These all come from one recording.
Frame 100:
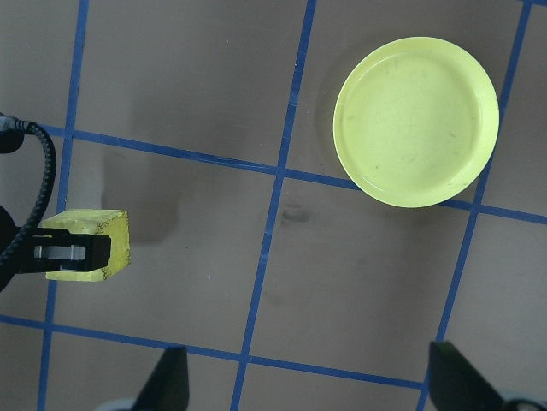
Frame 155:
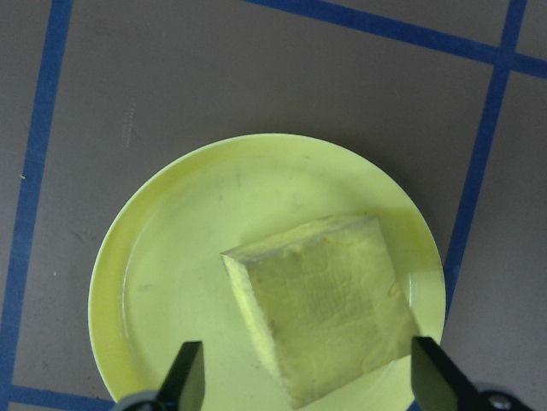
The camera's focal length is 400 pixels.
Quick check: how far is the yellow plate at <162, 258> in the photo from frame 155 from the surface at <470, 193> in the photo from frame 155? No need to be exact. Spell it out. eighteen centimetres
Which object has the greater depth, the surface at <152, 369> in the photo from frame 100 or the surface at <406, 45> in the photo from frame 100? the surface at <152, 369> in the photo from frame 100
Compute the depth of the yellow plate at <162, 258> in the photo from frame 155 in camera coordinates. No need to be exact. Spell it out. twenty-one centimetres
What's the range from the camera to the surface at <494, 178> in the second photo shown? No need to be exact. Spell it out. twenty-three centimetres
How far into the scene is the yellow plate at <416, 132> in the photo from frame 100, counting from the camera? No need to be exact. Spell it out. forty-five centimetres
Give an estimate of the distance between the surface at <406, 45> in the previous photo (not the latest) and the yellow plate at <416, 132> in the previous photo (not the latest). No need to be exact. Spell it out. nine centimetres
